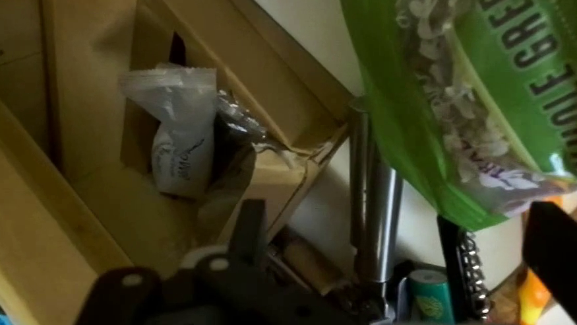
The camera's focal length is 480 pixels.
What is the Euclidean distance between the spot at x=432, y=103 and the spot at x=6, y=320 (cm)? Answer: 18 centimeters.
Now determine: the spot at x=396, y=220 or the spot at x=432, y=103, which is farther from the camera? Answer: The spot at x=396, y=220.
From where the camera sits, does the spot at x=6, y=320 lie nearer than the spot at x=301, y=263? Yes or no? Answer: Yes.
How far is the spot at x=286, y=175 away from the spot at x=0, y=71 (cm)? Answer: 18 centimeters.
Along the viewing direction, how far away is the spot at x=0, y=71 (cm)? Answer: 29 centimeters.
Estimate the distance between the camera and the spot at x=286, y=175. (Unit: cm) Answer: 27 centimeters.
The spot at x=319, y=114 is how far from the camera (cm)? Answer: 27 centimeters.
